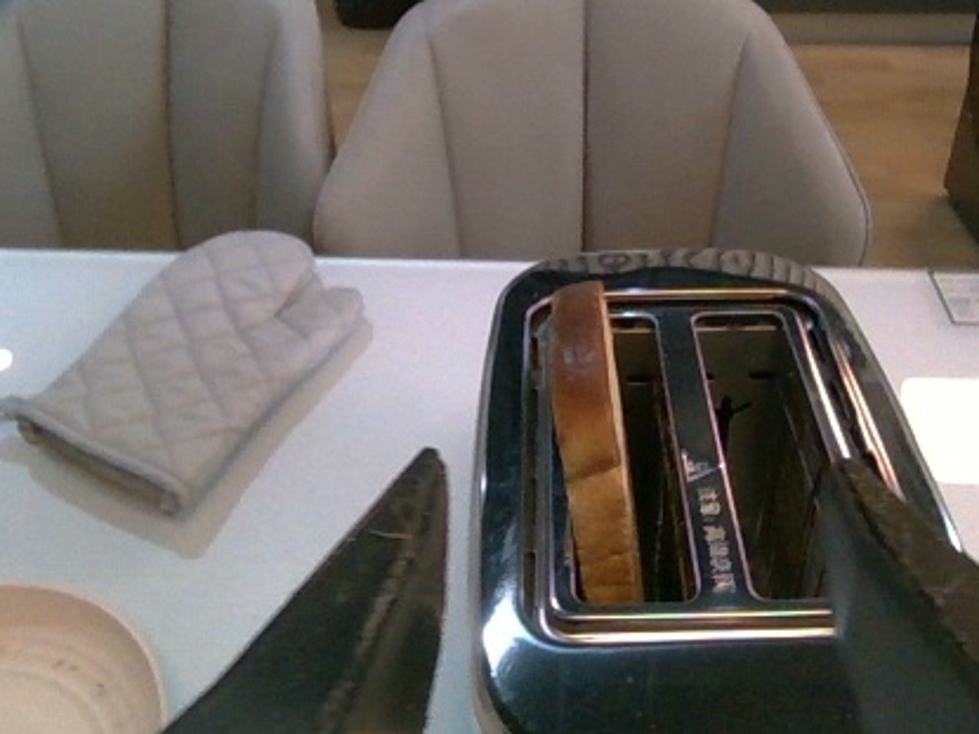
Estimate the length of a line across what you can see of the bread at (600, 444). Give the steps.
Real size ~ 2.2 cm
Endpoints: (557, 450), (625, 441)
Apparent size = sqrt((625 - 557)**2 + (450 - 441)**2) = 69 px
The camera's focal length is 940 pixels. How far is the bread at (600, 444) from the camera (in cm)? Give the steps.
Distance from the camera = focal length * real size / apparent size = 940 * 2.2 / 69 = 30.0 cm
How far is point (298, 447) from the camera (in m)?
0.61
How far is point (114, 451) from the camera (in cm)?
55.1
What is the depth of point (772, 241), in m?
0.89
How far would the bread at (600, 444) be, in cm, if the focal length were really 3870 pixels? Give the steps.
Distance from the camera = focal length * real size / apparent size = 3870 * 2.2 / 69 = 123.4 cm
